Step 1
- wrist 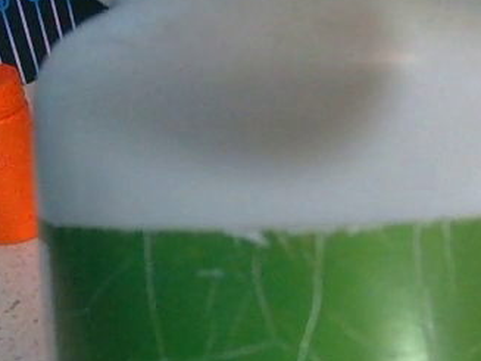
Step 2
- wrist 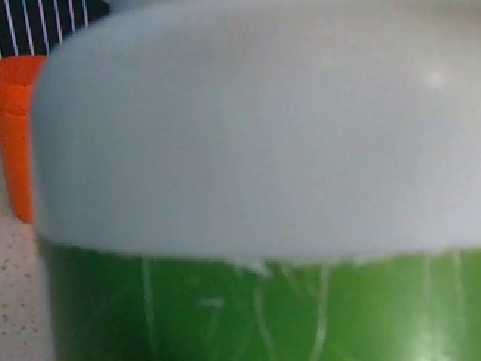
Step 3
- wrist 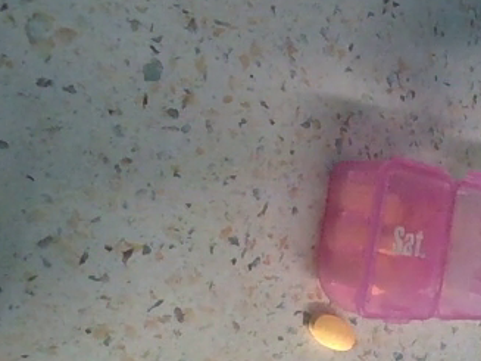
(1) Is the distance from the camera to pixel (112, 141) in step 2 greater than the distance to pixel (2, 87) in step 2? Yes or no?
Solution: No
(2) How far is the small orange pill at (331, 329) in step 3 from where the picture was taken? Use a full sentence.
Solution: The estimated depth of the small orange pill at (331, 329) in step 3 from the camera is 151 mm.
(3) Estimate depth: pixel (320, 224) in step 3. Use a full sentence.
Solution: Seen from the camera, pixel (320, 224) in step 3 lies at a depth of 153 mm.
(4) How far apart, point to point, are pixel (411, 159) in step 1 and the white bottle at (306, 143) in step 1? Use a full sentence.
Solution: Taking depth into account, pixel (411, 159) in step 1 and the white bottle at (306, 143) in step 1 are 8 mm apart.
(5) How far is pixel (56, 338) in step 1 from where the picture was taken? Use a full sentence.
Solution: The z-distance from the camera to pixel (56, 338) in step 1 is 53 mm.
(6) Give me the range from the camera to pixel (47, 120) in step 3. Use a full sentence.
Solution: Pixel (47, 120) in step 3 lies at roughly 118 mm from the camera.
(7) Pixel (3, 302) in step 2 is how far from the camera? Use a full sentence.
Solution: The camera sees pixel (3, 302) in step 2 at a depth of 370 mm.
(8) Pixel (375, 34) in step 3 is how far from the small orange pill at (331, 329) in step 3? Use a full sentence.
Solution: The real-world distance between the small orange pill at (331, 329) in step 3 and pixel (375, 34) in step 3 is approximately 83 mm.
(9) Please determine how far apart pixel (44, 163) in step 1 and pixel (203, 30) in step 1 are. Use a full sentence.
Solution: Measured point to point, pixel (44, 163) in step 1 and pixel (203, 30) in step 1 are 19 mm apart.
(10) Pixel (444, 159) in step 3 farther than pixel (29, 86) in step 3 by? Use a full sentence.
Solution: Relative to the camera, pixel (444, 159) in step 3 is deeper than pixel (29, 86) in step 3 by 63 mm.
